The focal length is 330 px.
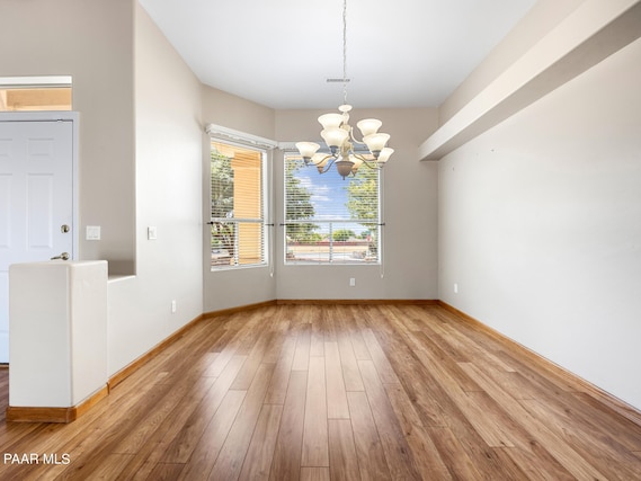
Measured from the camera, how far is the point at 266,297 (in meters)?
5.07

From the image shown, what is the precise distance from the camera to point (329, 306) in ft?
16.6

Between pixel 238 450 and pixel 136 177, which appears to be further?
pixel 136 177

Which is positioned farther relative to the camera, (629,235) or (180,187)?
(180,187)

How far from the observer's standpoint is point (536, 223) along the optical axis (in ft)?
9.65

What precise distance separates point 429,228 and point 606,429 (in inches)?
140

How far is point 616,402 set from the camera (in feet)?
6.91

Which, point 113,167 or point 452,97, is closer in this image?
point 113,167

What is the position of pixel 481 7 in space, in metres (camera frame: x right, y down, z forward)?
(1.37, -1.99, 2.84)

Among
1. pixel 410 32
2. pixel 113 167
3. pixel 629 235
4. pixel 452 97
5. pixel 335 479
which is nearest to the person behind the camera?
pixel 335 479

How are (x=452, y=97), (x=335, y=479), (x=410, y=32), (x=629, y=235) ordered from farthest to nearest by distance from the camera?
(x=452, y=97) > (x=410, y=32) > (x=629, y=235) > (x=335, y=479)

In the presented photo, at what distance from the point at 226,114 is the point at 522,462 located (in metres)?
4.66

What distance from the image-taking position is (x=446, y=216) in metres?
4.92

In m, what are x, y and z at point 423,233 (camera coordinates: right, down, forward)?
(1.60, -0.11, 5.21)

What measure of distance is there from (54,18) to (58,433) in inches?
123

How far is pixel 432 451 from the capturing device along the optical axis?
169 centimetres

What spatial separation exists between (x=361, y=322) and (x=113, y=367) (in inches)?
105

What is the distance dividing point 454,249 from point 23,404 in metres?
4.60

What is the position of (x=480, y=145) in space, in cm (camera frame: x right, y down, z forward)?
(187, -111, 390)

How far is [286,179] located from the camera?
5.19m

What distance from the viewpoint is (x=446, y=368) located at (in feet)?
8.95

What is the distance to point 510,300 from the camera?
3.32m

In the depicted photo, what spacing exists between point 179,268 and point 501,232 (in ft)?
11.3
